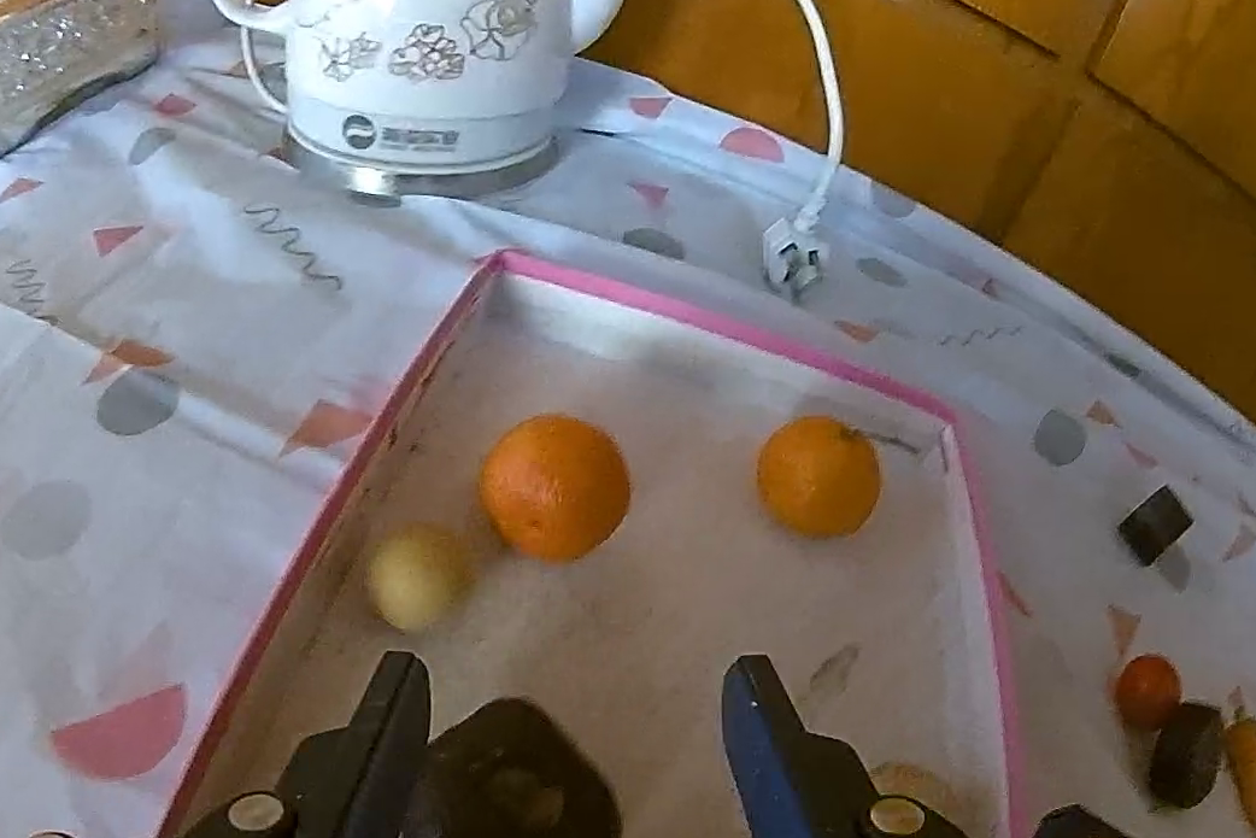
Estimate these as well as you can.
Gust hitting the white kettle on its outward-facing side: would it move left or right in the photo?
Right.
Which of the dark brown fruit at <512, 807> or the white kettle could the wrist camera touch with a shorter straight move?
The dark brown fruit.
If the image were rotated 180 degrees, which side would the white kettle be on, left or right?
Right.
